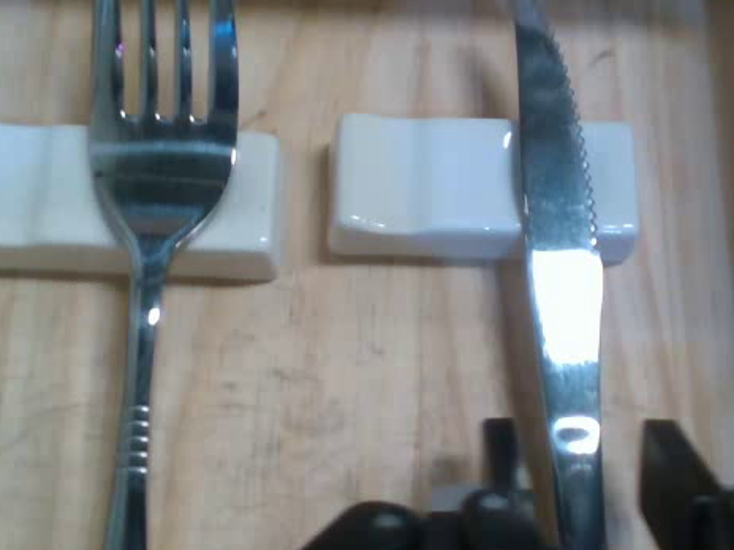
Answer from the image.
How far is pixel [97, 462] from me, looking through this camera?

It's about 217 mm away.

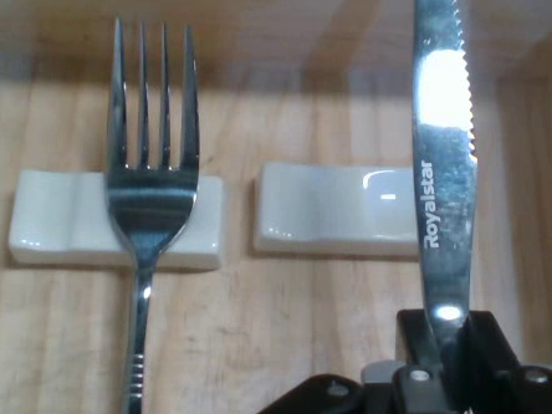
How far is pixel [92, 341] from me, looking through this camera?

It's about 273 mm away.

